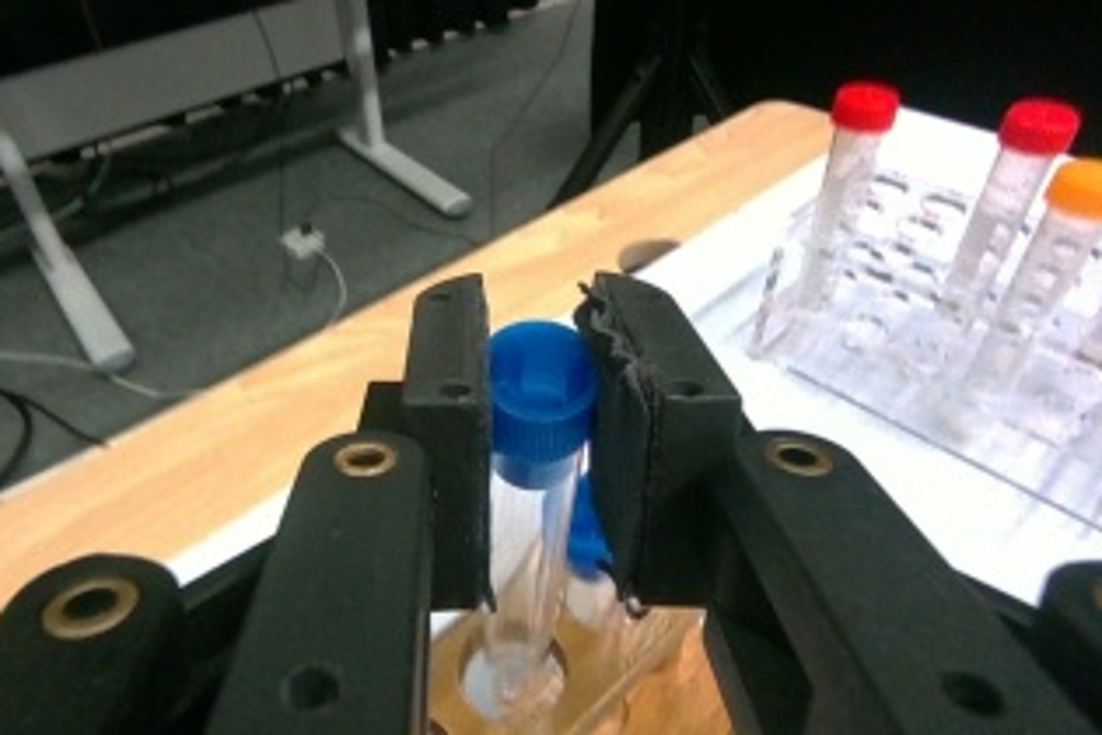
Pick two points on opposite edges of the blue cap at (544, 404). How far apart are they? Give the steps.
Physical size ≈ 2.0 cm
Endpoints: (544, 323), (544, 488)
Size in pixels = 488 - 323 = 165 px
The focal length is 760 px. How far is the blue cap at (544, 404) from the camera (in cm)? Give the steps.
Depth = focal length × physical size / size in pixels = 760 × 2.0 / 165 = 9.2 cm
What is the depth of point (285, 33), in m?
1.616
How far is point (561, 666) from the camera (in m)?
0.160
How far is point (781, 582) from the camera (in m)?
0.059
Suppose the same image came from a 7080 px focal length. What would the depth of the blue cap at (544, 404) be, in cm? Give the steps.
Depth = focal length × physical size / size in pixels = 7080 × 2.0 / 165 = 85.8 cm
